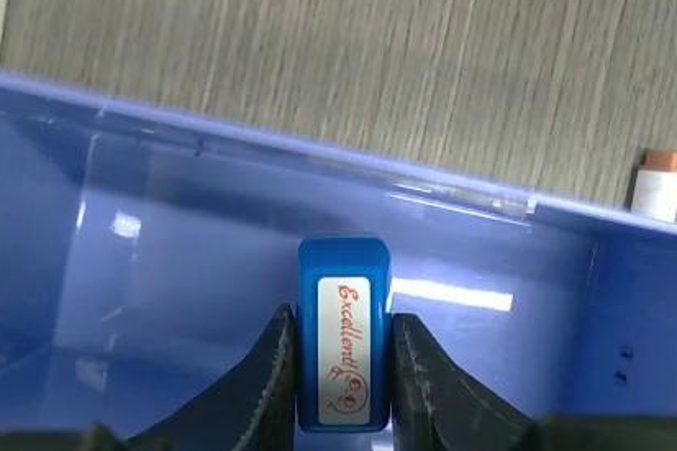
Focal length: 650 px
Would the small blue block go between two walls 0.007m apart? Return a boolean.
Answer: false
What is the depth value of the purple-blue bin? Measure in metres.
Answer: 0.159m
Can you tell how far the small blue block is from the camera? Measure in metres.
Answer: 0.126m
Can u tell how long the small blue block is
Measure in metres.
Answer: 0.039m
